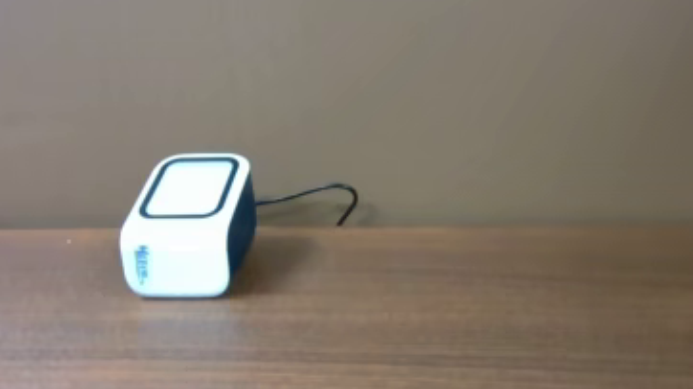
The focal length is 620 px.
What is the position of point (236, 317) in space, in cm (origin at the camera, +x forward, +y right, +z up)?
(49.5, -8.4, -9.6)

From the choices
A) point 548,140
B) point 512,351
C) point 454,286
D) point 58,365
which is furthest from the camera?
point 548,140

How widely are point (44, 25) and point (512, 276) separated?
0.488m

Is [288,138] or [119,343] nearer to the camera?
[119,343]

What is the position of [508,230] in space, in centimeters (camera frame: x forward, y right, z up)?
(59.7, 16.0, -3.6)

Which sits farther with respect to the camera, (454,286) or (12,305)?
(12,305)

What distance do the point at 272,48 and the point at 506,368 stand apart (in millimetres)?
366

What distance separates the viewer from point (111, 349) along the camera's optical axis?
0.470 metres

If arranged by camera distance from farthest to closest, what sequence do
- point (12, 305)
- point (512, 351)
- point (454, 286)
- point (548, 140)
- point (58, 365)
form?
point (548, 140) > point (12, 305) > point (454, 286) > point (58, 365) > point (512, 351)

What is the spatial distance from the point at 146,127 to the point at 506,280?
38.5 centimetres

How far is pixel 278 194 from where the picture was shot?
2.159 ft

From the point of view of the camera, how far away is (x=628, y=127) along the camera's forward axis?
56.8 cm

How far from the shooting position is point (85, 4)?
2.028 feet

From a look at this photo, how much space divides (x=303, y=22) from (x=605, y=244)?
1.135 ft

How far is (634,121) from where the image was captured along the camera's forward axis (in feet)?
1.856

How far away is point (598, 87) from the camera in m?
0.560

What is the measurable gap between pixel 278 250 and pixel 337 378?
21.4cm

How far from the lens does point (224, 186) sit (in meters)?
0.554

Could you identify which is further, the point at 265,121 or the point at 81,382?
the point at 265,121

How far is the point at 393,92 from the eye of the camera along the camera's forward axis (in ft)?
1.960

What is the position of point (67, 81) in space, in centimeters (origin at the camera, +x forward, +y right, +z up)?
(65.0, -26.3, 10.7)

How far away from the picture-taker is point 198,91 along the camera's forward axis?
631 mm

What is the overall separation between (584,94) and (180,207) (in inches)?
14.74
